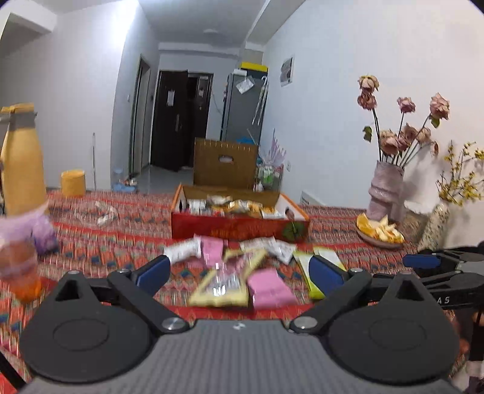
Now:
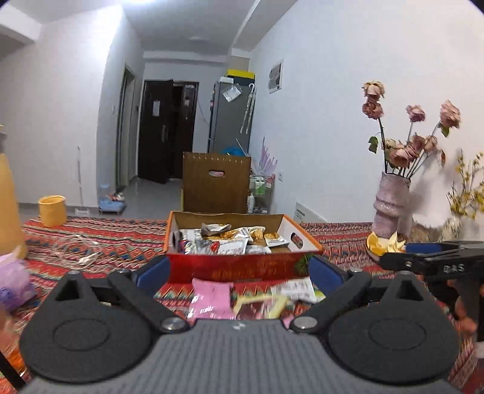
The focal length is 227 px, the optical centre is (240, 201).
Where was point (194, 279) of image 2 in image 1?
[195, 235]
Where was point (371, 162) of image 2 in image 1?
[371, 153]
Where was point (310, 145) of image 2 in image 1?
[316, 136]
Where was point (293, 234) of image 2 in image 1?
[287, 209]
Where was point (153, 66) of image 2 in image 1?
[168, 57]
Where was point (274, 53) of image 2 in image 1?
[286, 48]
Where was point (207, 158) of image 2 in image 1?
[217, 145]
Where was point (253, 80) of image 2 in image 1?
[265, 73]
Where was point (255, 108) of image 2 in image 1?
[267, 100]
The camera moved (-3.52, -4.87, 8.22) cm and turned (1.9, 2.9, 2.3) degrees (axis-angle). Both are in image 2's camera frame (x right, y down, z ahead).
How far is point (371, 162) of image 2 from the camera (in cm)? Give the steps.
In image 1: (371, 153)
Lens distortion: too large to triangulate
Depth by eye ≈ 98.6 cm
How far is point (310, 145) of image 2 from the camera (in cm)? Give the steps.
In image 1: (316, 136)
Lens distortion: too large to triangulate
Depth by eye ≈ 158.8 cm
